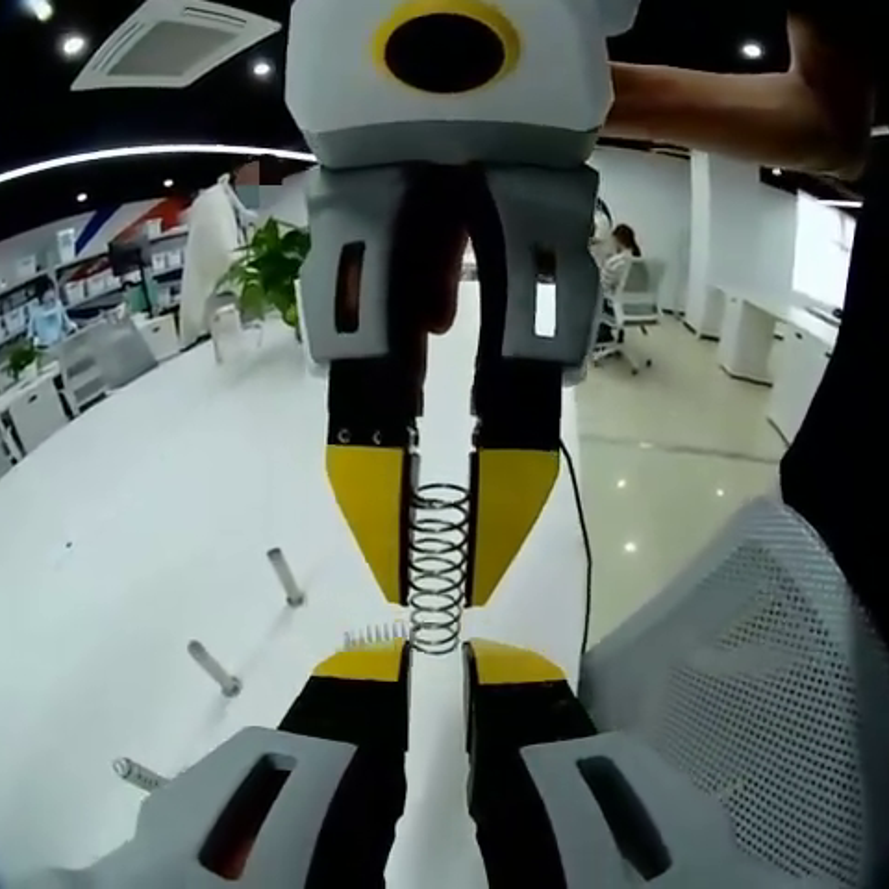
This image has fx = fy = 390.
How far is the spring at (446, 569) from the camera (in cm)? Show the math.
Real span: about 1.6 cm
Edge pixels: (410, 568), (467, 570)
Span in the image = sqrt((467 - 410)^2 + (570 - 568)^2) = 57 px
Depth = focal length * real span / span in the image = 390 * 1.6 / 57 = 10.9 cm
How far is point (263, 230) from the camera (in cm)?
68.1
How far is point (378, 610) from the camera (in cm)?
28.5
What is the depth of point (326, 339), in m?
0.094
